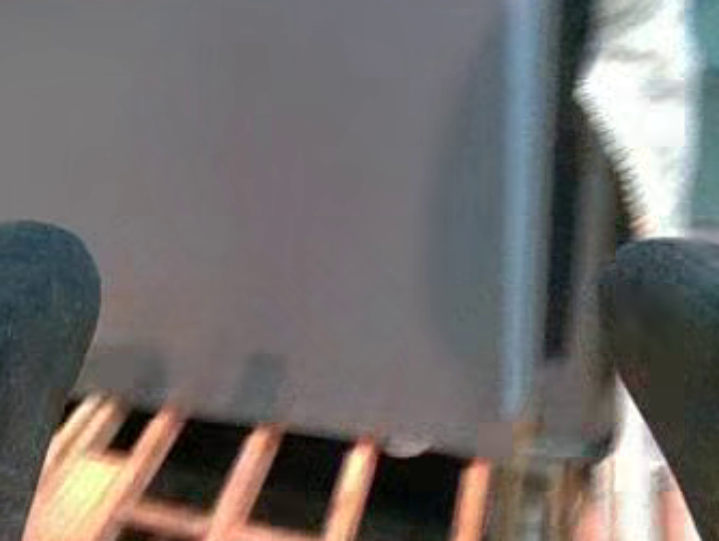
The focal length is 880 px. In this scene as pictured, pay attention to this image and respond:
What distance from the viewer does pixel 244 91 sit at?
28.9 cm

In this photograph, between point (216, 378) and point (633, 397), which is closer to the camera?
point (633, 397)

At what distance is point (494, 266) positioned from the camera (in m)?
0.309

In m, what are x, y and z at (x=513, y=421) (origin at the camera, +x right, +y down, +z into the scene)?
(0.058, 0.058, 0.351)

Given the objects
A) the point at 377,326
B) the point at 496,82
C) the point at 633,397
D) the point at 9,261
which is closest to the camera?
the point at 9,261

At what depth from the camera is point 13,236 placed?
0.290ft

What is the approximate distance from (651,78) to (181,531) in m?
0.237

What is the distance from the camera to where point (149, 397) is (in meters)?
0.389

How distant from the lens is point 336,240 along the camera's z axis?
1.043 ft

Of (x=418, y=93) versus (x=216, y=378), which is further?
(x=216, y=378)

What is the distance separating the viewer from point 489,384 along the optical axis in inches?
13.40

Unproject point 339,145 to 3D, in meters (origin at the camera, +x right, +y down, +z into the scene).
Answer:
(-0.007, -0.042, 0.294)

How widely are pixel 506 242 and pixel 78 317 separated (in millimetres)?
223

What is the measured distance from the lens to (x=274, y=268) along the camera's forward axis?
33.2 cm

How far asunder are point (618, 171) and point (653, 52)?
1.47 inches

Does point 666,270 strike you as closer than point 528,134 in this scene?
Yes

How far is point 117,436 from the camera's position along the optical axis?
0.381m

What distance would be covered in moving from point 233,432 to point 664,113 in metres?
0.225

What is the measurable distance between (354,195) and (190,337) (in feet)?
0.346

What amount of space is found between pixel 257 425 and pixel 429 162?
0.156m

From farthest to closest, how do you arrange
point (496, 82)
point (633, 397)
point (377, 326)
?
1. point (377, 326)
2. point (496, 82)
3. point (633, 397)

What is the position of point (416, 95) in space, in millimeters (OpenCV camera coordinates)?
(18, -56, 278)

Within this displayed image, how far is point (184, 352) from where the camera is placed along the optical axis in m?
0.369
